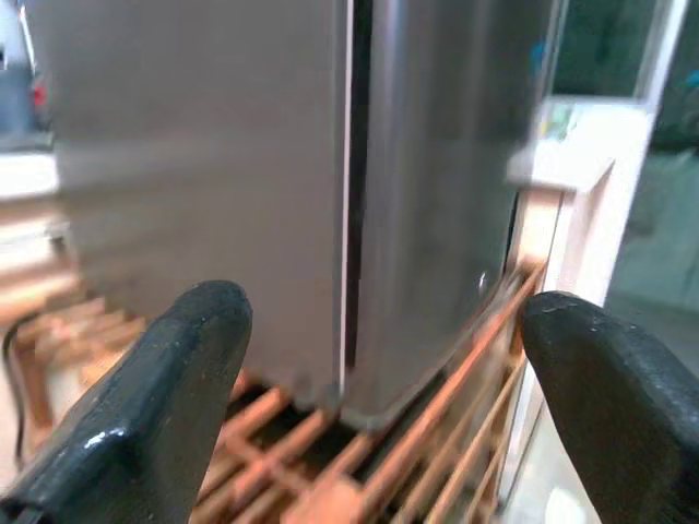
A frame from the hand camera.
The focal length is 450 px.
**Give me the range from the camera to the surface at <306, 293>. (in cm)**
approximately 29.8 centimetres

**Camera distance of the surface at <606, 192>? (in cm)**
approximately 106.1 centimetres

**Length of the straight line joining the surface at <380, 202> and the surface at <104, 319>? (in cm)**
approximately 37.5 centimetres

**Can you tell how far the surface at <380, 202> is from the camera? (in cm)**
approximately 25.4 centimetres

